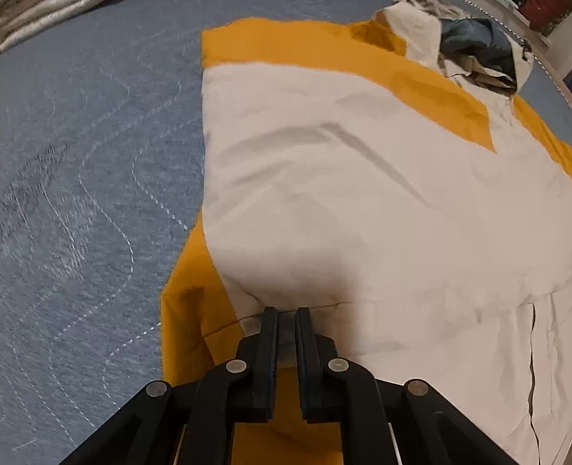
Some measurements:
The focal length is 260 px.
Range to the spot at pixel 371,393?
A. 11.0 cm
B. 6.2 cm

B. 6.2 cm

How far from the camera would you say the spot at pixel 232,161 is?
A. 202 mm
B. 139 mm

B. 139 mm

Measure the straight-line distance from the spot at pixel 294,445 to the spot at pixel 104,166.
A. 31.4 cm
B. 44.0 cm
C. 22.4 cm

C. 22.4 cm

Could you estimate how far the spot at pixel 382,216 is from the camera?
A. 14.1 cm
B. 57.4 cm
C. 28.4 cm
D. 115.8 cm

A. 14.1 cm

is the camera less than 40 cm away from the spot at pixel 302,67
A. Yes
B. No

A. Yes

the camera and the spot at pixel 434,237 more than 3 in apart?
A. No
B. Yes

B. Yes

